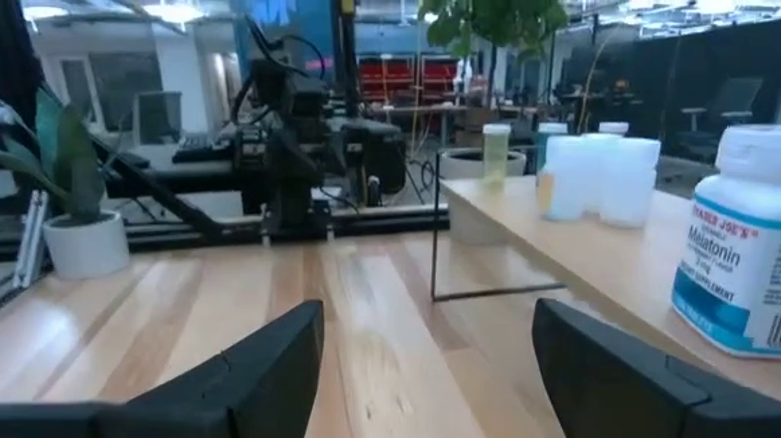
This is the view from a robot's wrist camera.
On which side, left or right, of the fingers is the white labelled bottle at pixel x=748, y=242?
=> Right
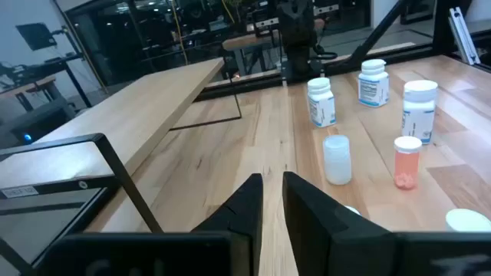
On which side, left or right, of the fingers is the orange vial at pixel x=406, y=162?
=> Right
